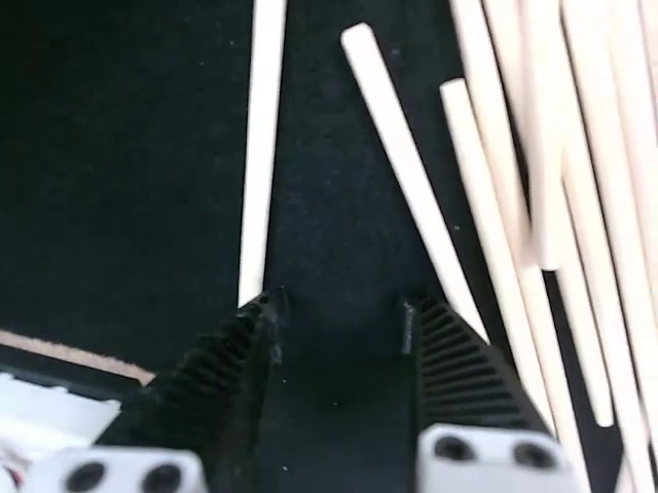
### How far is pixel x=100, y=223 away from pixel x=61, y=110, in centimeters?
2.7 centimetres

### Between pixel x=395, y=200 and pixel x=608, y=71, what's the distance?
1. 9.5 centimetres
2. 6.7 centimetres
3. 4.8 centimetres
4. 3.4 centimetres
3. 4.8 centimetres

### Q: distance between pixel x=30, y=294 and pixel x=57, y=268, in centimeters?
1.3 centimetres

### In this picture, how far from the camera is pixel x=100, y=223?
1. 11.3 centimetres
2. 6.5 centimetres
1. 11.3 centimetres

### Which is the closer of the two, pixel x=57, y=268 or pixel x=61, y=110?
1. pixel x=61, y=110
2. pixel x=57, y=268
1. pixel x=61, y=110

